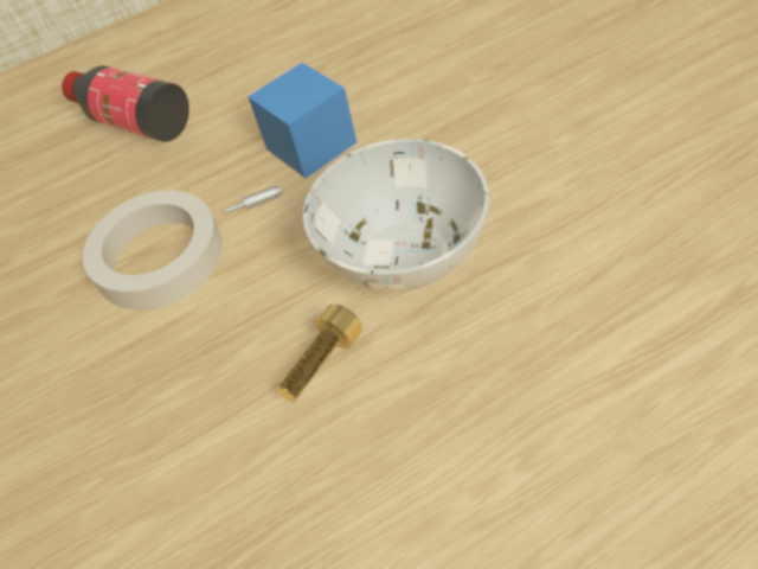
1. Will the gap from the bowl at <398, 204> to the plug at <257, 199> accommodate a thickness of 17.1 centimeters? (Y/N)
N
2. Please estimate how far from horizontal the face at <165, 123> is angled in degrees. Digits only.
90
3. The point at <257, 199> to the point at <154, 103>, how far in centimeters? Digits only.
14.2
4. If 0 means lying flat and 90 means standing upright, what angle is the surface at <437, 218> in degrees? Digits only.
48
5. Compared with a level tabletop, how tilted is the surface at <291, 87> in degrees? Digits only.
0
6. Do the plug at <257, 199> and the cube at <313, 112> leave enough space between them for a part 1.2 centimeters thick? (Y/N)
Y
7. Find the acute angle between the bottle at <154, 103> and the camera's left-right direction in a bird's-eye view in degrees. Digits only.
30
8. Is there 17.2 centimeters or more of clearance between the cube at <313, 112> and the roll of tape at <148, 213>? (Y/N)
N
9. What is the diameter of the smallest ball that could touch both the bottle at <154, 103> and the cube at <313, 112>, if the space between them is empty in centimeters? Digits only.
9.4
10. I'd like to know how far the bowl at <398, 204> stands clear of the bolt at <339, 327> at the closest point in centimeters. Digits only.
1.8
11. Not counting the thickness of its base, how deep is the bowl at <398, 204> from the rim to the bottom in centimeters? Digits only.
5.6
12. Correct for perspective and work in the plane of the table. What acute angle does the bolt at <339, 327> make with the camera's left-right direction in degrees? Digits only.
57
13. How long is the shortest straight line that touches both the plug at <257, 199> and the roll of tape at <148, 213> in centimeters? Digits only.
1.2
